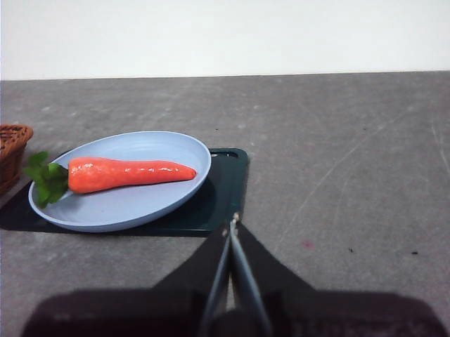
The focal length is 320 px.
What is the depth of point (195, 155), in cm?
39.2
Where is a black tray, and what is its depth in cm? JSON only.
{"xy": [219, 198], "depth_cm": 34.3}
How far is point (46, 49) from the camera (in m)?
0.743
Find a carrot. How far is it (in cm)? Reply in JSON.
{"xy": [91, 173], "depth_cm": 33.8}
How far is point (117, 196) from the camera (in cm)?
35.1
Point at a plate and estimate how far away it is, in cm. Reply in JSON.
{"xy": [125, 207], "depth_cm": 33.4}
